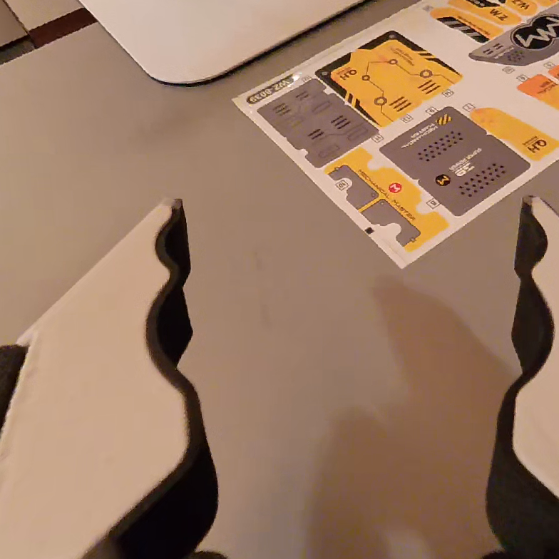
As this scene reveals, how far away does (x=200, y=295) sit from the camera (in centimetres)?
22.3

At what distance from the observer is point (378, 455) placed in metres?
0.177

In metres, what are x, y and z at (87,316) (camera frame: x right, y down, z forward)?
(-0.030, 0.006, 0.100)

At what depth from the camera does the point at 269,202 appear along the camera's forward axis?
0.793ft

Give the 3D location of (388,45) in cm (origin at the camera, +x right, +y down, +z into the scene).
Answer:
(5.8, -12.1, 28.5)

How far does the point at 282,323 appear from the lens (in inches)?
8.24

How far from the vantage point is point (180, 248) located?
12.9 centimetres

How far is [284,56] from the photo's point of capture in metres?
0.295

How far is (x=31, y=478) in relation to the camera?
2.94 inches

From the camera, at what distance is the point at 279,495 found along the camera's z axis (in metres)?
0.178

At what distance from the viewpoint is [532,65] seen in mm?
257
